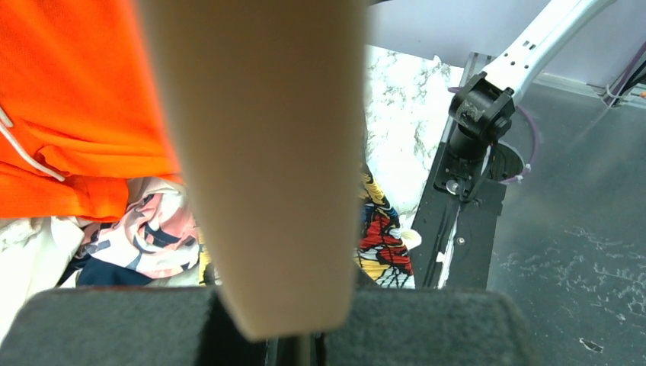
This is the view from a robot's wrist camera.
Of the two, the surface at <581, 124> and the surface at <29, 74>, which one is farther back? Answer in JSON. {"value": "surface at <581, 124>"}
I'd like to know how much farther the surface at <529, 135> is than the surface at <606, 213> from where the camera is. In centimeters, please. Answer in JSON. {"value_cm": 10.1}
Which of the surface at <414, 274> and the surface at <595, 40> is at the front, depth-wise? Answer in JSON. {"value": "surface at <414, 274>"}
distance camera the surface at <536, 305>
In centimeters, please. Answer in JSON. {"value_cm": 44.6}
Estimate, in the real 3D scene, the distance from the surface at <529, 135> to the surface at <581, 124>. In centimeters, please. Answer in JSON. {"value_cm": 11.3}
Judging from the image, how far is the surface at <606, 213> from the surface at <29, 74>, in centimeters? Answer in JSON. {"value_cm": 80.1}
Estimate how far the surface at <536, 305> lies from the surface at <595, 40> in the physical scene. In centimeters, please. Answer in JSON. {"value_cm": 55.0}
